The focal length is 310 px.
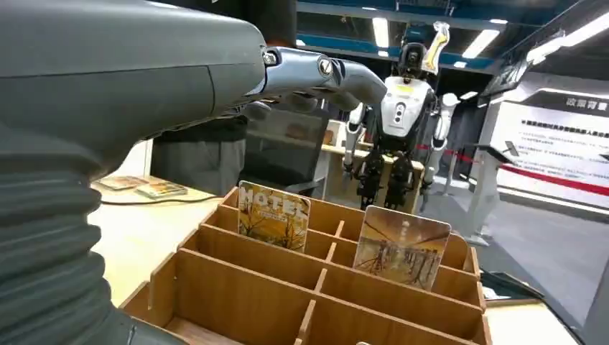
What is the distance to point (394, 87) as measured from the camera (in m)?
2.010

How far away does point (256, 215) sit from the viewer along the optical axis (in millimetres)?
219

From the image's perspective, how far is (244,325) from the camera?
201 millimetres

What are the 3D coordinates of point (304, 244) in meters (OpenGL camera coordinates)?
(0.001, -0.051, -0.230)

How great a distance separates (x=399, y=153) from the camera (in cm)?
213.3

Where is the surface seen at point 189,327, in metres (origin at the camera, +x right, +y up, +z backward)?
(-0.077, -0.103, -0.208)

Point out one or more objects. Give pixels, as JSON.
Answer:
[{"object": "box", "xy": [237, 280]}]

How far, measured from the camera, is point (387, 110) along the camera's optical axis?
6.632 ft

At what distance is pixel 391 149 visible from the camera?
213.5cm

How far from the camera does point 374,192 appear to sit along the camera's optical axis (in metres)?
2.189

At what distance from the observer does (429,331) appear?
0.168 metres
